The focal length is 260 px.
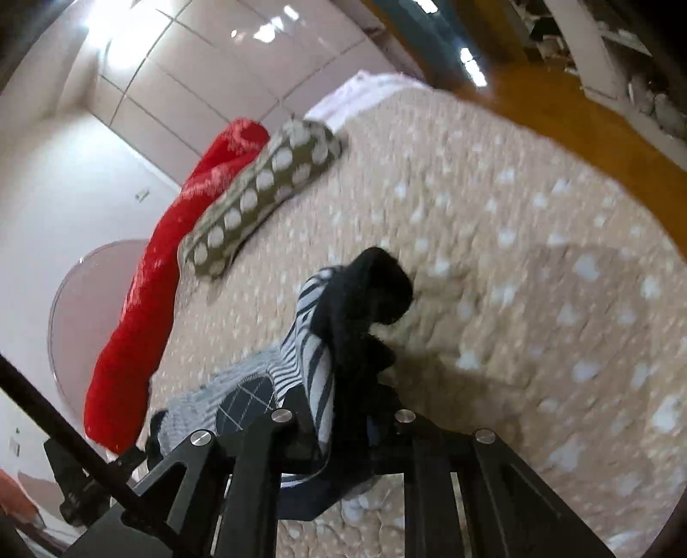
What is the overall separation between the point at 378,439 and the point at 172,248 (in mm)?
831

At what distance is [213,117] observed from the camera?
1656mm

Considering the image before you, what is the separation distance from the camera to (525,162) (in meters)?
0.151

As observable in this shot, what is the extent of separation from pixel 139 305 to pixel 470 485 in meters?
0.804

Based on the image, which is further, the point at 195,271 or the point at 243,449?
the point at 195,271

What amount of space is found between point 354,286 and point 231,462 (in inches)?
3.08

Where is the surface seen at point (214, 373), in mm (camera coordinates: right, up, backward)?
(-164, -104, -310)

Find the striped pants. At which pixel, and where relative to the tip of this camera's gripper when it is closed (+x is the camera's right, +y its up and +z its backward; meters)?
[309, 365], offset (-0.012, 0.010, 0.035)

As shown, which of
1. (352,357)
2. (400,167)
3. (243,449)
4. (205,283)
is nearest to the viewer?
(243,449)

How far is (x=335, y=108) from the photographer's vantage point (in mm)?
806

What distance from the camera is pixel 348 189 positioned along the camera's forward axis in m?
0.321

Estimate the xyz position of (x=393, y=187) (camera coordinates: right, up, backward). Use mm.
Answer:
(52, 104, -237)

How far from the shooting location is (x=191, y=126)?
1.680 m

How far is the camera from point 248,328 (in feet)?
1.020

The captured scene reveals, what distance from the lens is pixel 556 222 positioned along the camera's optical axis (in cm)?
11.8

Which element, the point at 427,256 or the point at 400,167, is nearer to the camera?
the point at 427,256

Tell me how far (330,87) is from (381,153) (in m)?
1.854

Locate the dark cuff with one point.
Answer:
[369, 292]

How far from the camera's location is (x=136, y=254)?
1534mm
